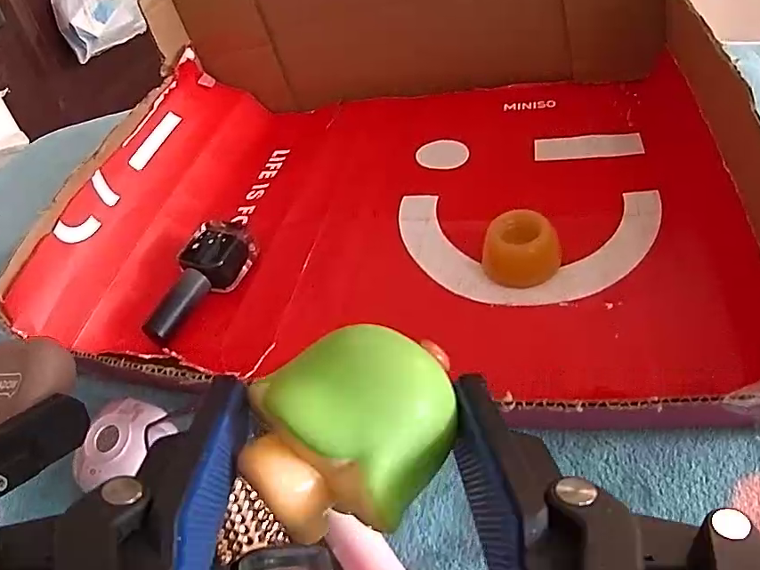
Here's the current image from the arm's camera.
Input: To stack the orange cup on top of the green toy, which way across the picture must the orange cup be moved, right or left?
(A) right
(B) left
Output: B
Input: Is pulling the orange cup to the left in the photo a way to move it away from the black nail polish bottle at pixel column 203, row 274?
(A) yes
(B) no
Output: B
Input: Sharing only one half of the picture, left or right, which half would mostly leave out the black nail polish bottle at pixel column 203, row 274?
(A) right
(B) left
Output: A
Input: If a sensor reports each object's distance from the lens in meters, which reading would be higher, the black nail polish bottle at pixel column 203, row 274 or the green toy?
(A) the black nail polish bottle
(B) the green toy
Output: A
